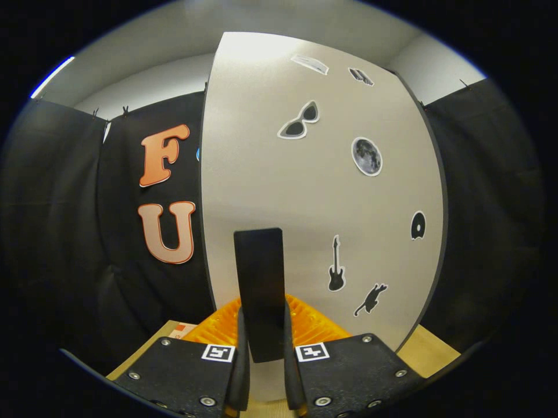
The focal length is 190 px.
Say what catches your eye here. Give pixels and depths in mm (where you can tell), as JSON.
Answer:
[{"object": "dark upright handle", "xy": [260, 291], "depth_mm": 128}, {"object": "guitar", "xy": [335, 269], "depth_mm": 188}, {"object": "moon", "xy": [367, 155], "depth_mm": 194}, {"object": "shoe cabinet door", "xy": [318, 191], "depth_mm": 187}, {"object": "cat", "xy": [371, 299], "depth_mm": 192}, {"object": "black booth cloth", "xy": [62, 231]}]

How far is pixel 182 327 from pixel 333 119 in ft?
3.059

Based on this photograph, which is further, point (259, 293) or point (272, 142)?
point (272, 142)

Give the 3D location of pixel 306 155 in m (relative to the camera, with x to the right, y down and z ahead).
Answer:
(0.029, -0.062, 0.186)

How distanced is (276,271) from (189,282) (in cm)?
80.7

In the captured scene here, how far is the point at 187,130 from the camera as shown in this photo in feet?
2.493

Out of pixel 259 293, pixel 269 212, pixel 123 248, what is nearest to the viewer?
pixel 259 293

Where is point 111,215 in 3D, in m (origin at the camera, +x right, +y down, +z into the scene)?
(-0.880, 0.028, 0.715)

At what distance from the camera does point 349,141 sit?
0.631 ft

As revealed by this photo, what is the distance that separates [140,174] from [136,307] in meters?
0.844

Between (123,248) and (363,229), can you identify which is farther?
(123,248)

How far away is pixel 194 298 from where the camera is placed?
0.739 m

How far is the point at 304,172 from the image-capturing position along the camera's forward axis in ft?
0.611

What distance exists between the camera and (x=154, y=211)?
0.748 meters

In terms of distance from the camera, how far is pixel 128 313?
2.149 feet

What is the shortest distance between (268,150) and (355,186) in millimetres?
101

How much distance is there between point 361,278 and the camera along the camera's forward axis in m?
0.192

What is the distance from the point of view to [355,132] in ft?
0.635
